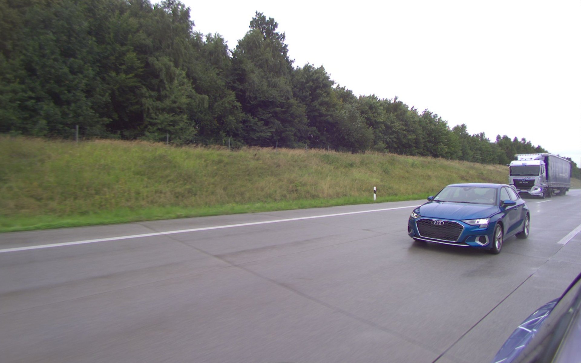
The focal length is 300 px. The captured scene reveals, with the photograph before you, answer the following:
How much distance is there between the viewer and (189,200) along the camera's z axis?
1518 cm

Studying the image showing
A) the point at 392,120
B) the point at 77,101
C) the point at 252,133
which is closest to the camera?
the point at 77,101

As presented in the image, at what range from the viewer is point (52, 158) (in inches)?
601

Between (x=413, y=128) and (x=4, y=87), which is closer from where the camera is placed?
(x=4, y=87)

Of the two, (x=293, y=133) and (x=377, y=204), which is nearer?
(x=377, y=204)

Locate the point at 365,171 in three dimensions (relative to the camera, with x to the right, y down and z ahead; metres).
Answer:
(8.22, -0.65, 31.42)

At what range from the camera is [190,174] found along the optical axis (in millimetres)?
17901

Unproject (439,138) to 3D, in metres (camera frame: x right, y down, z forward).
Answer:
(39.11, -9.77, 76.78)

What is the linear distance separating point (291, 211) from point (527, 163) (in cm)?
2548

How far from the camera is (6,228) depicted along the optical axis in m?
8.40

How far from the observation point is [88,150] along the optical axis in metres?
17.1

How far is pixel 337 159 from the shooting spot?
106 ft

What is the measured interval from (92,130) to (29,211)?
548 inches

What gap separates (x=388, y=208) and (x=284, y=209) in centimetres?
549

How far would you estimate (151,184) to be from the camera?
1569cm

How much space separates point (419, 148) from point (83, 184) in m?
69.8

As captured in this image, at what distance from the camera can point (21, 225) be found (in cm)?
875

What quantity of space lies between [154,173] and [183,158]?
3.19 metres

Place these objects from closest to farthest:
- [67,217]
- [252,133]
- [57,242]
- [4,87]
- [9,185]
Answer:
[57,242] < [67,217] < [9,185] < [4,87] < [252,133]

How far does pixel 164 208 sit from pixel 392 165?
108ft

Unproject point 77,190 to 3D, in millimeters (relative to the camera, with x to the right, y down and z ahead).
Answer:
(-9297, 547, 13342)

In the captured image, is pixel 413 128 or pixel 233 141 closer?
pixel 233 141

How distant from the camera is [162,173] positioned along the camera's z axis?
56.7 ft
